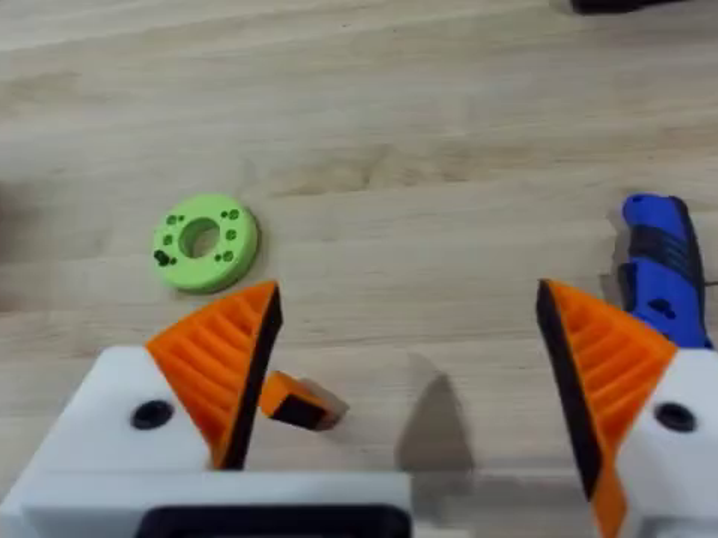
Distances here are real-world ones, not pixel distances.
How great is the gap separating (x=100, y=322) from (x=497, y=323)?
0.34m

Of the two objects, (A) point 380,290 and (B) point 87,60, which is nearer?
(A) point 380,290

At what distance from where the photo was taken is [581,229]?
16.31 inches

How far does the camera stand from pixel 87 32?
0.64 m

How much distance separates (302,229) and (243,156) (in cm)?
10.3

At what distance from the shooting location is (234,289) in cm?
46.8

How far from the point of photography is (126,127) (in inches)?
22.36

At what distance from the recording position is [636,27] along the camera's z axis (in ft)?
1.54

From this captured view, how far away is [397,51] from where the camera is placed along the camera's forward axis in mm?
523

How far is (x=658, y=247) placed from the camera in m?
0.36

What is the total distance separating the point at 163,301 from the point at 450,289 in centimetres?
24.5

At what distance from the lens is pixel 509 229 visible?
0.43 meters

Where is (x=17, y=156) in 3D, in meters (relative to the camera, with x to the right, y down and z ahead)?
(-0.350, -0.117, 0.588)

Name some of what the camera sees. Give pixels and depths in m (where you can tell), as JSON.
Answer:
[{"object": "flat green ring", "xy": [202, 242]}, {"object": "blue screwdriver", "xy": [661, 269], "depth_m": 0.353}]

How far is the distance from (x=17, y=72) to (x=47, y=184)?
0.568 ft

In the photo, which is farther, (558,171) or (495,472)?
(558,171)

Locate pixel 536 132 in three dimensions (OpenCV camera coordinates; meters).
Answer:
(0.151, -0.117, 0.454)

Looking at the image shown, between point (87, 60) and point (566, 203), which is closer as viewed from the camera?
point (566, 203)
